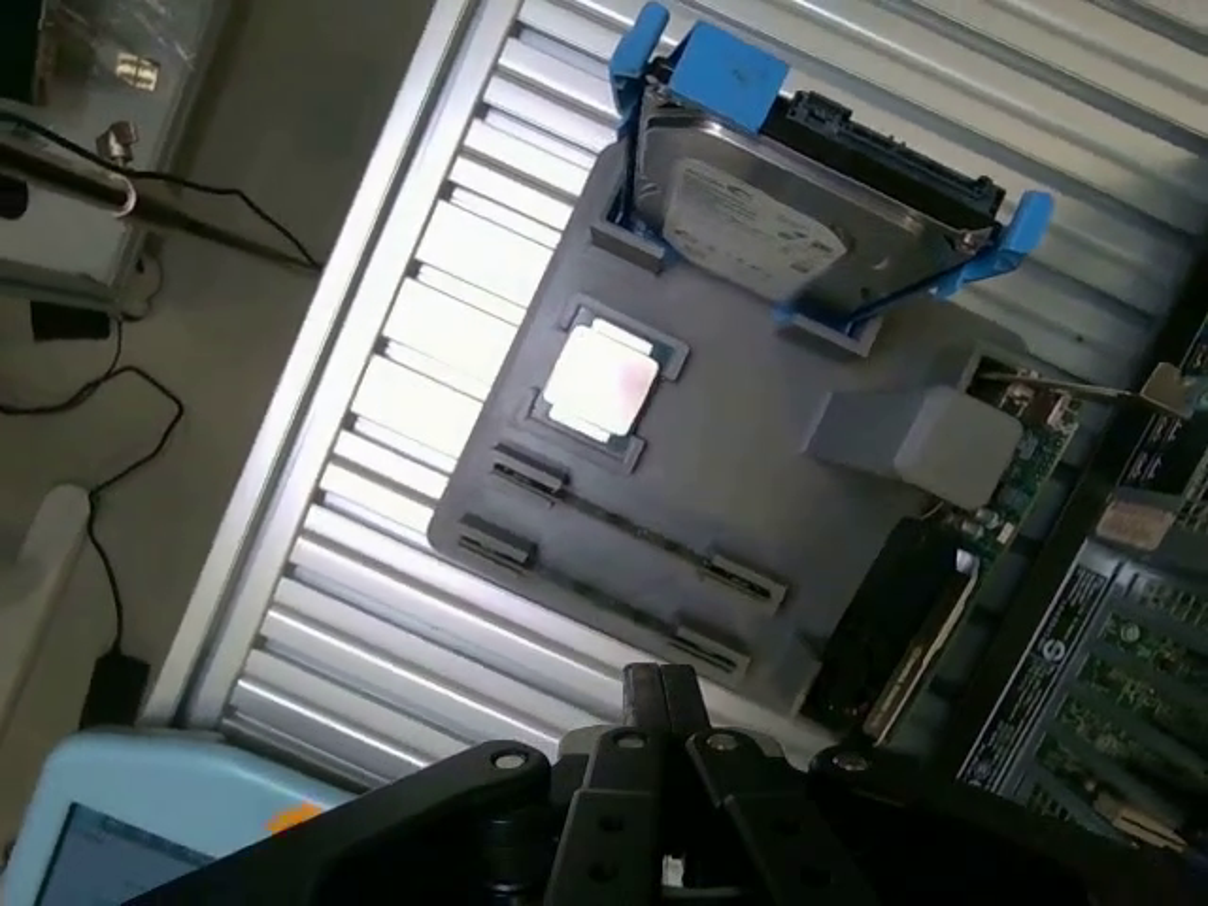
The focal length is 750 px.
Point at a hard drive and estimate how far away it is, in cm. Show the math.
Position in the image: (816, 212)
Opposite edges: (639, 123), (946, 271)
Apparent size = √((946 − 639)² + (271 − 123)²) = 341 px
Physical size ≈ 9.9 cm
Depth = focal length × physical size / apparent size = 750 × 9.9 / 341 = 21.8 cm
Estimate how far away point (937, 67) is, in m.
0.340
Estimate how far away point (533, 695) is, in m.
0.370
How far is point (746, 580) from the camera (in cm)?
33.0
